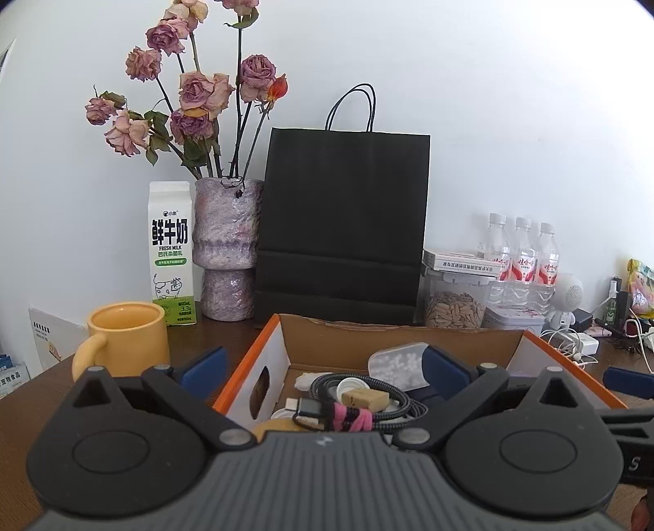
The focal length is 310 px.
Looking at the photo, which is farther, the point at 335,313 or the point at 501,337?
the point at 335,313

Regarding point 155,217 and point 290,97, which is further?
point 290,97

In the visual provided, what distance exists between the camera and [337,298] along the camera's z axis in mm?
475

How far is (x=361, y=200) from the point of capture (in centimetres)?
44.9

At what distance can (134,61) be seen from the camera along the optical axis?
0.341m

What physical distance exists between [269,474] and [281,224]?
44.0 centimetres

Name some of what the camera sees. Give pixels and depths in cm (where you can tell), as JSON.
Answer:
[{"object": "glossy yellow mug", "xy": [127, 337], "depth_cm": 25.2}, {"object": "braided cable", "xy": [403, 387]}, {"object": "orange-edged cardboard box", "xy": [262, 355], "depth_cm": 27.2}]

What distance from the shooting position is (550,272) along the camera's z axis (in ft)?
1.590

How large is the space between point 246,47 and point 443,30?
1.406ft

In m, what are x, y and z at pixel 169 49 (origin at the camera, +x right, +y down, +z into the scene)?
(-0.226, -0.325, 0.309)

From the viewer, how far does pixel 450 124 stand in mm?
508

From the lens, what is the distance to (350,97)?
1.679 feet

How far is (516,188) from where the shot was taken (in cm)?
51.4

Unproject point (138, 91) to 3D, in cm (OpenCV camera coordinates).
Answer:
(-45.9, -44.8, 54.9)

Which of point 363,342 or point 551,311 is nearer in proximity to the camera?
point 363,342

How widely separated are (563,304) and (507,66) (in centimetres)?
52.5

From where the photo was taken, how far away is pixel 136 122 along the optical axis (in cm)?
35.7

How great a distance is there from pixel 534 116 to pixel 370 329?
1.906ft
